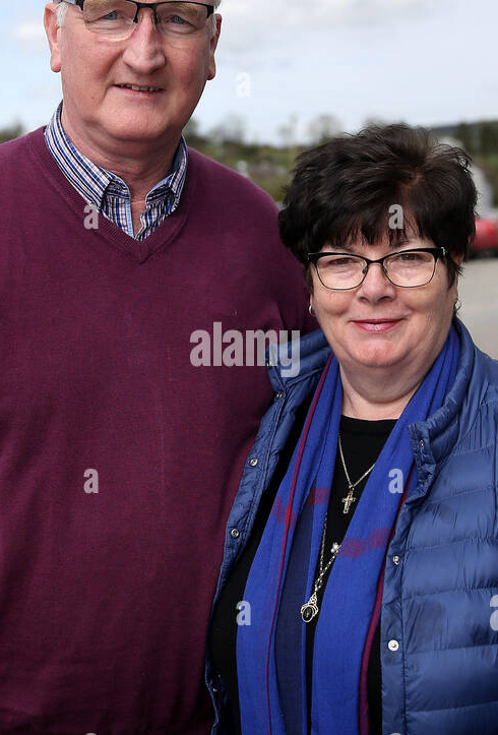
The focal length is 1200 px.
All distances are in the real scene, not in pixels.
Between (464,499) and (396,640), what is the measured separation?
0.26 metres

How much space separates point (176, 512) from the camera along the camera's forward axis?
2214mm

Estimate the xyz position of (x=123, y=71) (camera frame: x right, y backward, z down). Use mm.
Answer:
(-233, -2231, -548)

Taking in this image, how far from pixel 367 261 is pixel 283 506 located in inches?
18.6

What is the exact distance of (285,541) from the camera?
7.02 ft

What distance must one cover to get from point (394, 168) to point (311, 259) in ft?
0.77

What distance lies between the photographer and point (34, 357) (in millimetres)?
2184

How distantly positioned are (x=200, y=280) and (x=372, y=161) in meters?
0.41

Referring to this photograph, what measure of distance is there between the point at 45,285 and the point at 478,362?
31.7 inches

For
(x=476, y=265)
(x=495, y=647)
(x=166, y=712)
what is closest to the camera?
(x=495, y=647)

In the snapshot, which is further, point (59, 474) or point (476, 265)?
point (476, 265)

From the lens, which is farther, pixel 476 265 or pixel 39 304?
pixel 476 265

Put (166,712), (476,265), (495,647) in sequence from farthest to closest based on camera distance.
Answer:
(476,265), (166,712), (495,647)

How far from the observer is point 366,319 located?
7.12ft

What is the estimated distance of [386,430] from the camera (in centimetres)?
224

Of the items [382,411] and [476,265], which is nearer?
[382,411]

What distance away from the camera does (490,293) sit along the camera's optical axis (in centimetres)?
2085

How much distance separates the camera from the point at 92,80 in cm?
225

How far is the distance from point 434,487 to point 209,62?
3.19 ft

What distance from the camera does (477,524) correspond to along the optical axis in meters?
1.96

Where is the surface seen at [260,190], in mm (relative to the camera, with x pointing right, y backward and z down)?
(26, -2653, -391)

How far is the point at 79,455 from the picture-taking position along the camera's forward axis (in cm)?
219

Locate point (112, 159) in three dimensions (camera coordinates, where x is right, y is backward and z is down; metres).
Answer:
(-0.26, -2.31, -0.40)
